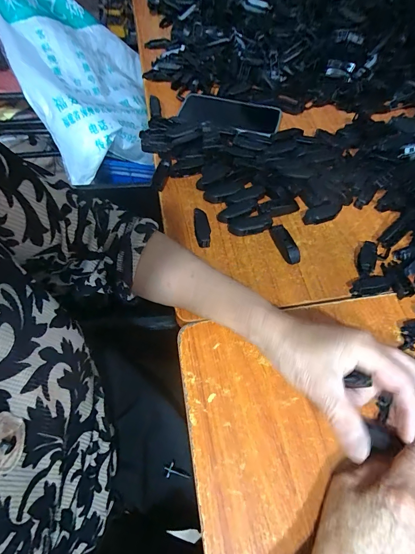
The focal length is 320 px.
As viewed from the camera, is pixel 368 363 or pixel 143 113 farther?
pixel 143 113

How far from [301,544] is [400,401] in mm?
143

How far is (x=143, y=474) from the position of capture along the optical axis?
367 millimetres

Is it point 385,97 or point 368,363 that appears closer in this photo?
point 368,363

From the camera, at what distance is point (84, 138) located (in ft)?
2.760

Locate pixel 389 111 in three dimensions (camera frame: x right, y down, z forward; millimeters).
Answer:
(326, -295, 568)

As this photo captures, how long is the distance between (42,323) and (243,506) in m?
0.230

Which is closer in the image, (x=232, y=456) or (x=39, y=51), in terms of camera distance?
(x=232, y=456)

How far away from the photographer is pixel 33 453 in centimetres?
23.1

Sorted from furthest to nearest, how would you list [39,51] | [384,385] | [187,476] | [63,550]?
[39,51]
[187,476]
[63,550]
[384,385]

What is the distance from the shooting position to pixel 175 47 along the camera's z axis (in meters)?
0.607

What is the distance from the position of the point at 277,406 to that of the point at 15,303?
0.811 ft

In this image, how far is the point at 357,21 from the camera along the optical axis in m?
0.562

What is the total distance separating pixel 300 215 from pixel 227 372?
238mm

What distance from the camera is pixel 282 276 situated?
0.384m

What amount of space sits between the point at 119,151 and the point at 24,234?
75.3 cm

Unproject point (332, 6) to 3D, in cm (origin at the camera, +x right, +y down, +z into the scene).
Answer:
(22.5, -48.6, 58.0)

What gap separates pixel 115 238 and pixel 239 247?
0.153 meters

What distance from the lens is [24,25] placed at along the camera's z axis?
870 millimetres

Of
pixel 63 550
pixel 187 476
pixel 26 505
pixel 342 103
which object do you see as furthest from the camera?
pixel 342 103

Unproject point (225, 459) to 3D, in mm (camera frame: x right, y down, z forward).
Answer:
(17, 166, 282)

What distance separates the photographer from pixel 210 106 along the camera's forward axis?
21.69 inches

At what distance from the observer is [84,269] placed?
33.9cm
